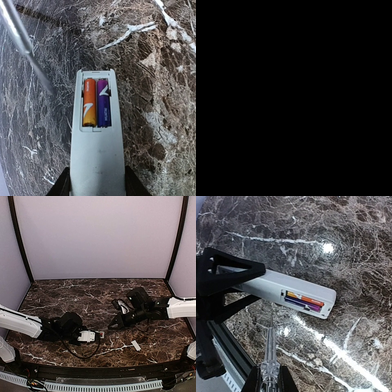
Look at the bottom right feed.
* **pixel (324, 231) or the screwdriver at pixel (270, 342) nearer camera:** The screwdriver at pixel (270, 342).
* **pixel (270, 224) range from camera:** 0.267 m.
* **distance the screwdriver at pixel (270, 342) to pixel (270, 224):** 0.224 m.
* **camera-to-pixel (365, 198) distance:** 0.178 m.
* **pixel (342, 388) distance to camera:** 0.187 m.
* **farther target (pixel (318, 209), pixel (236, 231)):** Pixel (236, 231).
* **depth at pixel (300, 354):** 0.226 m.
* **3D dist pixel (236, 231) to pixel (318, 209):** 0.198 m.
